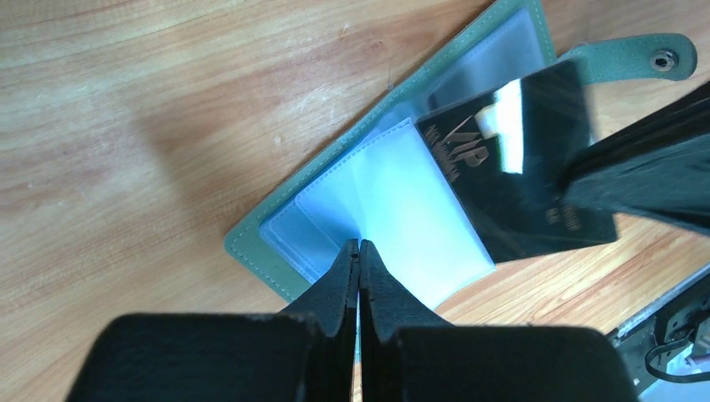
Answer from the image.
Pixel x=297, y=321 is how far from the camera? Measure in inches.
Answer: approx. 1.3 inches
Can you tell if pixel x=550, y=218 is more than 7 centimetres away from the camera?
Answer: yes
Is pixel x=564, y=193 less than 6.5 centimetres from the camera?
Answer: no
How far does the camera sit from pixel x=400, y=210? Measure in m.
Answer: approx. 0.150 metres
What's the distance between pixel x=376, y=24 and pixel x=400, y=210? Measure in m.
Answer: approx. 0.071 metres
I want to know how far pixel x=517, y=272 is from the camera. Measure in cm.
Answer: approx. 21.4 centimetres
